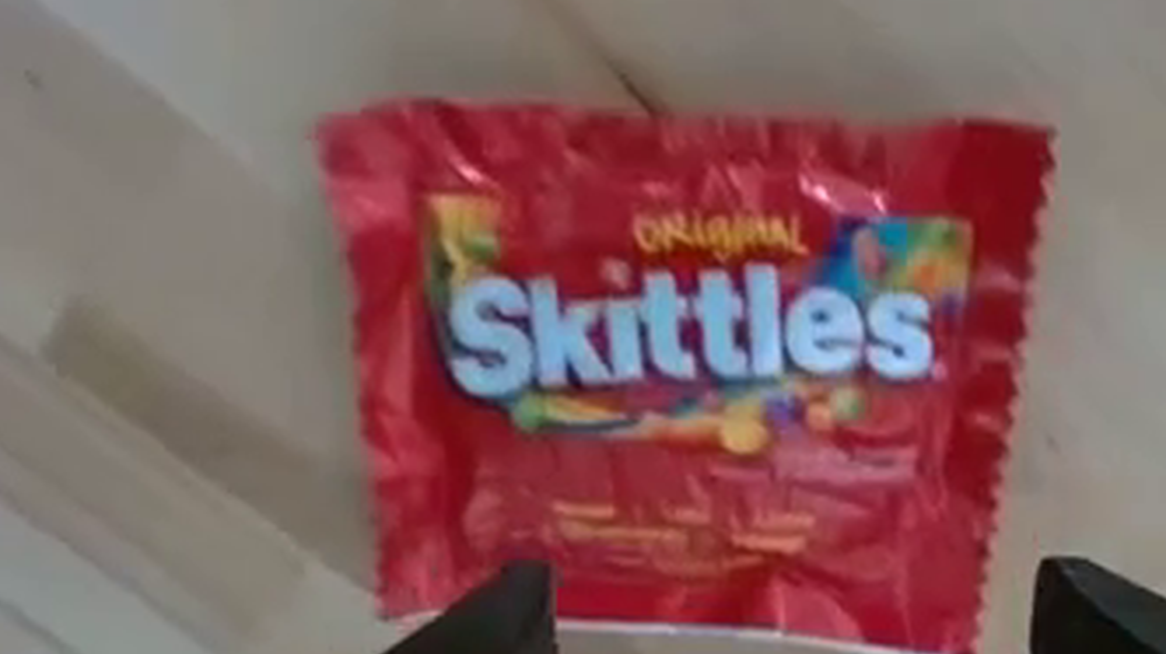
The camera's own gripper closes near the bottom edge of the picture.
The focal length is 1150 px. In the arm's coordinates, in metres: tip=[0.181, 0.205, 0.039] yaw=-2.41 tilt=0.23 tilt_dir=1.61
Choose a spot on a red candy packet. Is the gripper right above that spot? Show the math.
Red candy packet: at (691, 365)
Where the gripper would land: (850, 442)
Gap right in the image ≈ -0.018 m
Gap up in the image ≈ 0.010 m
Image right, in the arm's axes = (cos(yaw), sin(yaw)) = (cos(-2.41), sin(-2.41)) = (-0.744, -0.668)
Image up, in the arm's axes = (-sin(yaw), cos(yaw)) = (0.668, -0.744)
Move = gap right × image right + gap up × image up = -0.018 × (-0.744, -0.668) + 0.010 × (0.668, -0.744) = (0.020, 0.005) m
New position = tip + move = (0.181, 0.205) + (0.020, 0.005) = (0.201, 0.210) m
Length of the move = √(0.020² + 0.005²) = 0.021 m
Lined up (within 0.02 m)? 0.021 ≥ 0.02, so no
